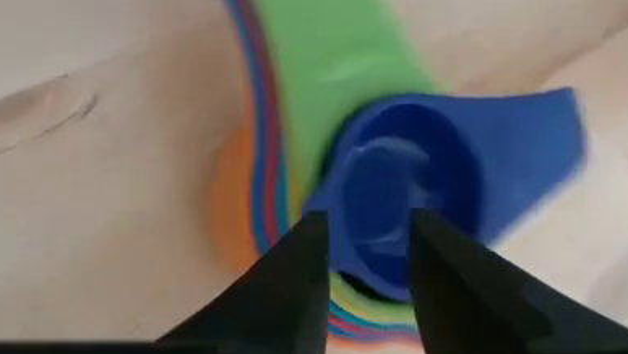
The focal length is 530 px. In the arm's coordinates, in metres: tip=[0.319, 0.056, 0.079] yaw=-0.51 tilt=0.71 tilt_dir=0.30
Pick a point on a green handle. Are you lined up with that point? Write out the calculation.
Green handle: pixel (294, 23)
Going straight down, the gripper lands at: (219, 220)
Offset right in the picture ≈ -0.003 m
Offset up in the picture ≈ 0.053 m
Picture right, in the arm's axes = (cos(yaw), sin(yaw)) = (cos(-0.51), sin(-0.51)) = (0.873, -0.488)
Picture up, in the arm's axes = (-sin(yaw), cos(yaw)) = (0.488, 0.873)
Move = offset right · picture right + offset up · picture up = -0.003 · (0.873, -0.488) + 0.053 · (0.488, 0.873) = (0.023, 0.048) m
Goal = tip + move = (0.319, 0.056) + (0.023, 0.048) = (0.342, 0.104) m
Distance to move = √(0.023² + 0.048²) = 0.053 m
Lined up (within 0.02 m)? 0.053 ≥ 0.02, so no
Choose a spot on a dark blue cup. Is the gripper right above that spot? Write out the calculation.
Dark blue cup: pixel (387, 184)
Going straight down, the gripper lands at: (219, 220)
Offset right in the picture ≈ 0.025 m
Offset up in the picture ≈ 0.011 m
Picture right, in the arm's axes = (cos(yaw), sin(yaw)) = (cos(-0.51), sin(-0.51)) = (0.873, -0.488)
Picture up, in the arm's axes = (-sin(yaw), cos(yaw)) = (0.488, 0.873)
Move = offset right · picture right + offset up · picture up = 0.025 · (0.873, -0.488) + 0.011 · (0.488, 0.873) = (0.027, -0.003) m
Goal = tip + move = (0.319, 0.056) + (0.027, -0.003) = (0.346, 0.053) m
Distance to move = √(0.027² + (-0.003)²) = 0.027 m
Lined up (within 0.02 m)? 0.027 ≥ 0.02, so no
